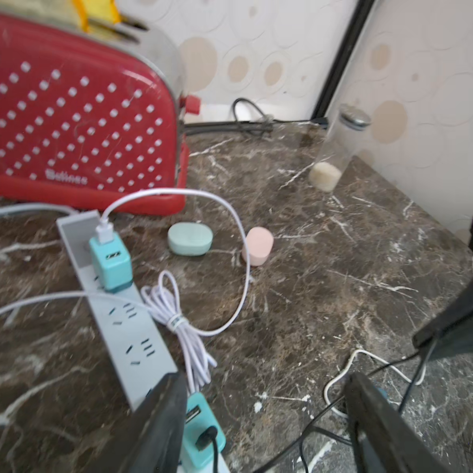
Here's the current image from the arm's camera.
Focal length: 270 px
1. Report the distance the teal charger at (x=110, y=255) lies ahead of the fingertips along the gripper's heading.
approx. 6.0 in
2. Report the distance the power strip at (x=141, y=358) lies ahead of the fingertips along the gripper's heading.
approx. 4.2 in
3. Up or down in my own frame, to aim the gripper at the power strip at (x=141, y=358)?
down
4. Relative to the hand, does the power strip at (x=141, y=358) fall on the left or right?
left
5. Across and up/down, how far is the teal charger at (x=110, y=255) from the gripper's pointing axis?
left: 5.7 in / down: 1.6 in
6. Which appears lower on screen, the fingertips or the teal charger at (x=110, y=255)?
the fingertips
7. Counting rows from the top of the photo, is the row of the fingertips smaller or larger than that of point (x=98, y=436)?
smaller
